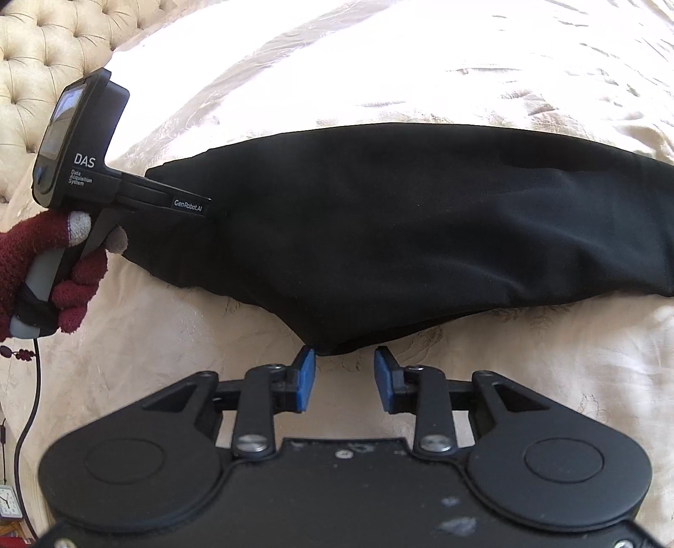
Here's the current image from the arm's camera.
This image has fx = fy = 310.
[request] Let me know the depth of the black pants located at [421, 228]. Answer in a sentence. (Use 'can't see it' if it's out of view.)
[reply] Looking through the camera, the black pants located at [421, 228] is about 6.5 inches away.
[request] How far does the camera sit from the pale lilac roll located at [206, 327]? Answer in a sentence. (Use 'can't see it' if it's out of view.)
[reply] can't see it
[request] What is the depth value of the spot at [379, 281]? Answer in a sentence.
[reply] From the lens, the spot at [379, 281] is about 6.4 inches away.
